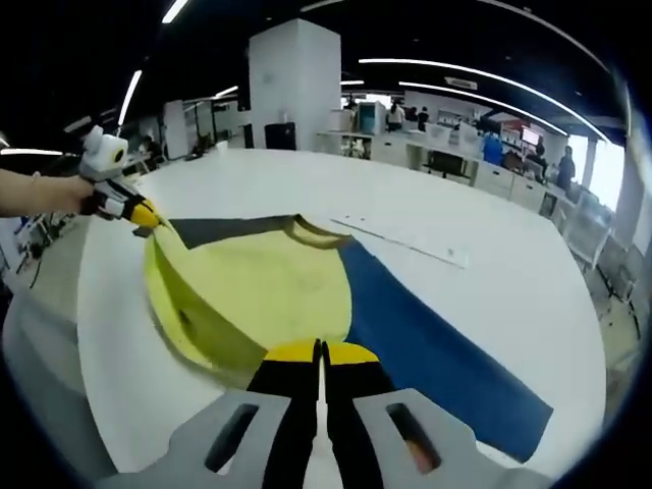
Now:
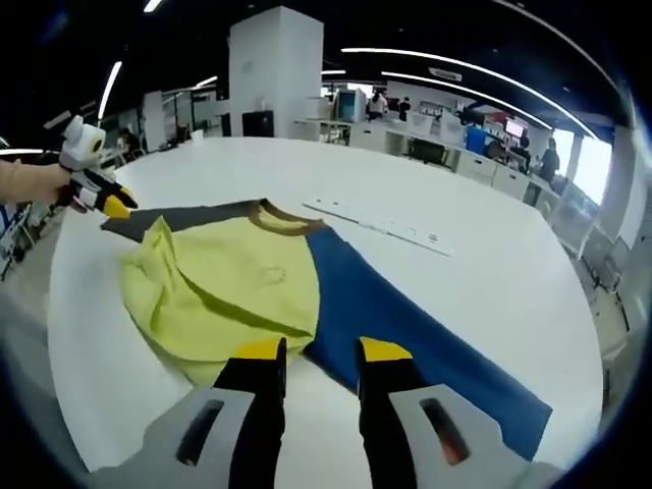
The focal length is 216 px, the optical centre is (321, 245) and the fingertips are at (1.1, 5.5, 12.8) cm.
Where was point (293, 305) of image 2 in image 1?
[329, 312]
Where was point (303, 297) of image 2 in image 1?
[335, 307]
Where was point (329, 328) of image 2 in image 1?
[362, 337]
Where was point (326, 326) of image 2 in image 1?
[358, 335]
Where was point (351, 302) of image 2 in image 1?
[380, 310]
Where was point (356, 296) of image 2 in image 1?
[383, 306]
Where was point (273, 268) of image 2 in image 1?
[309, 279]
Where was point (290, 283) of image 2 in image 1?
[326, 293]
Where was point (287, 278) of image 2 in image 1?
[323, 288]
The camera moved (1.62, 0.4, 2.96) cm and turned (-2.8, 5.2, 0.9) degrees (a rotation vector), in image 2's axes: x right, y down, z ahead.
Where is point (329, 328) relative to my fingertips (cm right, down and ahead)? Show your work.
In image 1: (362, 337)
Lens distortion: too large to triangulate
Estimated depth ≈ 19.8 cm
Right of the camera ≈ 0.7 cm
Down from the camera ≈ 8.1 cm
Offset = (right, down, depth) - fingertips = (0.7, 8.1, 19.8) - (1.1, 5.5, 12.8) = (-0.4, 2.6, 7.0) cm
If I closed now, would that point be between the fingertips? no
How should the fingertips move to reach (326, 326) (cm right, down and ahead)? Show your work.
In image 1: (358, 335)
Lens distortion: too large to triangulate
Estimated depth ≈ 20.0 cm
Right of the camera ≈ 0.4 cm
Down from the camera ≈ 7.9 cm
Offset = (right, down, depth) - fingertips = (0.4, 7.9, 20.0) - (1.1, 5.5, 12.8) = (-0.7, 2.4, 7.2) cm
If I closed now, would that point be between the fingertips? no
